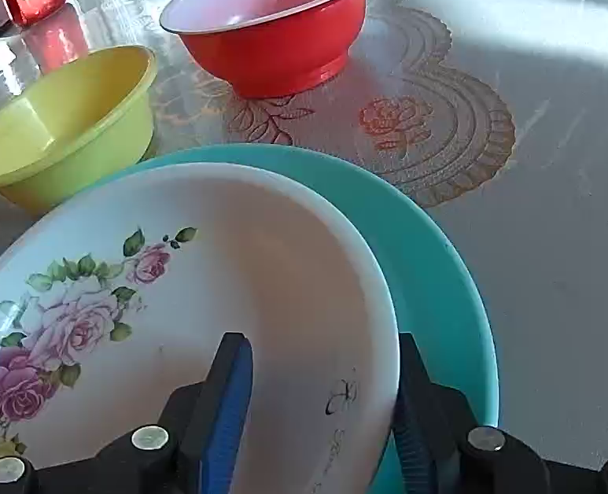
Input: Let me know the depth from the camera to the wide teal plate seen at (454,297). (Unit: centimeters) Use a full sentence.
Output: Seen from the camera, the wide teal plate seen at (454,297) lies at a depth of 13.0 cm.
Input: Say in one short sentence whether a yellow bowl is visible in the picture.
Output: Yes, a yellow bowl is visible at the left.
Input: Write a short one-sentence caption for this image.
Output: A gripper holds the rim of a flower-patterned white bowl on a table with other colorful dishes.
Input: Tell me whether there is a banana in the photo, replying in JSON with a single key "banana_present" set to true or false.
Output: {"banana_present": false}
